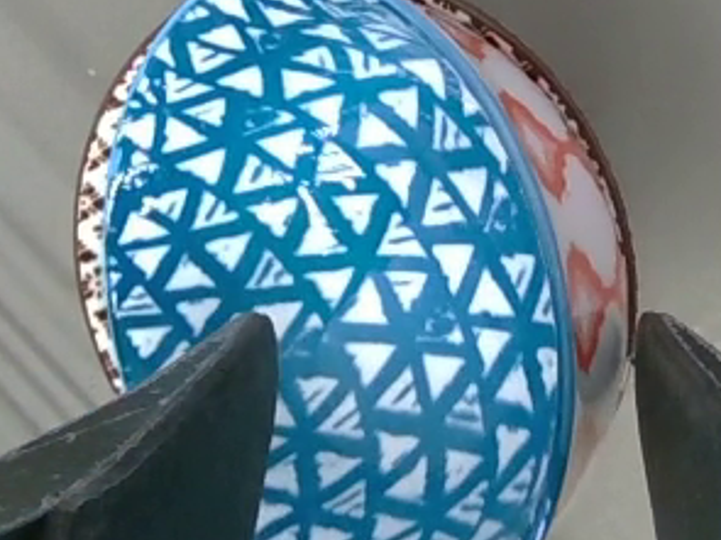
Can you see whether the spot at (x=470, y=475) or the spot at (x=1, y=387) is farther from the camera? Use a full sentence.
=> In this photo, of the spot at (x=470, y=475) and the spot at (x=1, y=387), the more distant one is the spot at (x=1, y=387).
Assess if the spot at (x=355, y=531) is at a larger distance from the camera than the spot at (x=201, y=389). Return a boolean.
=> true
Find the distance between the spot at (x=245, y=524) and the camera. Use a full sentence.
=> The estimated depth of the spot at (x=245, y=524) from the camera is 0.132 meters.
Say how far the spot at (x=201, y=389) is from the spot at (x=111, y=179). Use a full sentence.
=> The real-world distance between the spot at (x=201, y=389) and the spot at (x=111, y=179) is approximately 0.088 meters.
